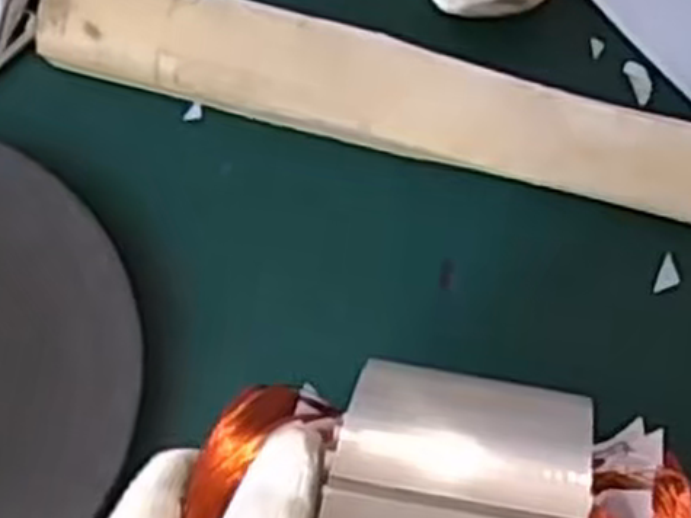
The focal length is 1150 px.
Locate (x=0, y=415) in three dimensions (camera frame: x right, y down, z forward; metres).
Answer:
(-0.132, 0.061, 0.456)

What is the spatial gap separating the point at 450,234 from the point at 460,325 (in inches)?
1.43

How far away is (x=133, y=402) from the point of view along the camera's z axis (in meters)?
0.450

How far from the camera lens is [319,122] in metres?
0.437

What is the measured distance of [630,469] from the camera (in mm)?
340

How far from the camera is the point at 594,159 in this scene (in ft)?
1.391

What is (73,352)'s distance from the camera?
453 millimetres

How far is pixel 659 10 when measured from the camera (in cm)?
43.3

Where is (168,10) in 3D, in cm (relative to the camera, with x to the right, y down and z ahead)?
(-6.7, -9.4, 45.0)

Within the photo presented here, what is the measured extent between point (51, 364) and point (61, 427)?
24 millimetres

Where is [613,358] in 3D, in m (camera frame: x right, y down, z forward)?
(0.107, 0.040, 0.451)

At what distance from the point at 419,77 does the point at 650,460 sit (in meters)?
0.171

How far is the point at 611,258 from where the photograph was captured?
1.472ft

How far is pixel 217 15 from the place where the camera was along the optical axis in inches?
17.65

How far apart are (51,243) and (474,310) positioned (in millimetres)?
168

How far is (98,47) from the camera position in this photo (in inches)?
17.75
